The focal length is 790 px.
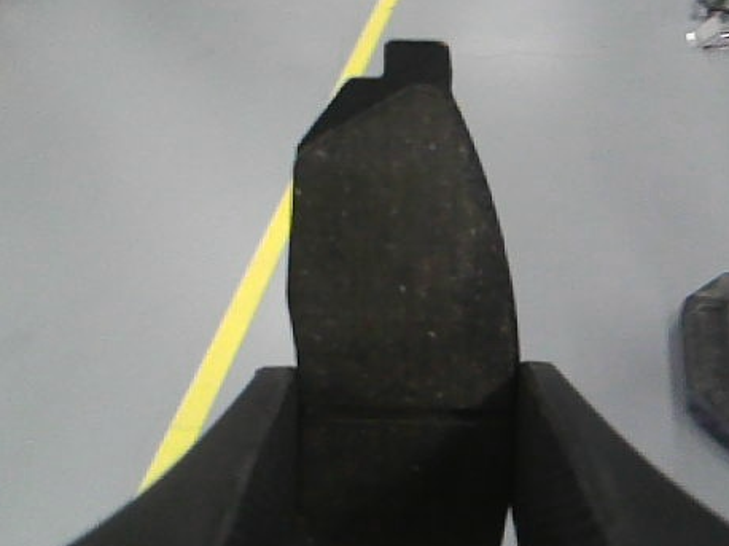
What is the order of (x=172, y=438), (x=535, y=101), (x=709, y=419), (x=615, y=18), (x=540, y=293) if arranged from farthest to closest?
(x=615, y=18)
(x=535, y=101)
(x=540, y=293)
(x=172, y=438)
(x=709, y=419)

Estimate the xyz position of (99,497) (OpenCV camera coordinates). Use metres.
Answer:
(-0.406, 0.344, 1.263)

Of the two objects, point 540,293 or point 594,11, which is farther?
point 594,11

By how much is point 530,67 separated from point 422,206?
203.1cm

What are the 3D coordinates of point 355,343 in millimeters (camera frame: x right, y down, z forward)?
(-1, 11, 123)

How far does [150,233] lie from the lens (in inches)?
67.28

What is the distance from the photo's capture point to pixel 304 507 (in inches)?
5.06

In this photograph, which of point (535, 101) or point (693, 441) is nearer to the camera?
point (693, 441)

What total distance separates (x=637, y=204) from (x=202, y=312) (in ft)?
2.960

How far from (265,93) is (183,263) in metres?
0.653

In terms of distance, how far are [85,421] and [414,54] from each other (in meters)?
1.360

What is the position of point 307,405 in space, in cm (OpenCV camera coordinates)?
(-0.9, 2.1, 12.6)

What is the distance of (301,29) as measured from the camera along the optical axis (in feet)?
7.597

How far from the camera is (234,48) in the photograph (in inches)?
89.43

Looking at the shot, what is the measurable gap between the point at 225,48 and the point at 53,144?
0.565m

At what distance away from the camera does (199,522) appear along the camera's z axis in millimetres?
84

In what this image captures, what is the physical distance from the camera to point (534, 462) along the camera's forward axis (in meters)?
0.111

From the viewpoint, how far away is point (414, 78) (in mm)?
122

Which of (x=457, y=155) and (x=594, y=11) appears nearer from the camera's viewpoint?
(x=457, y=155)

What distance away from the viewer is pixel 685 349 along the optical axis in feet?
4.210

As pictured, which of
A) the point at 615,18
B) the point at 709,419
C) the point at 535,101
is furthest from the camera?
the point at 615,18

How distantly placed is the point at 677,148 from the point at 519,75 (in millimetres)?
477

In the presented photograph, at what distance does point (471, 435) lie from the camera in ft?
0.407
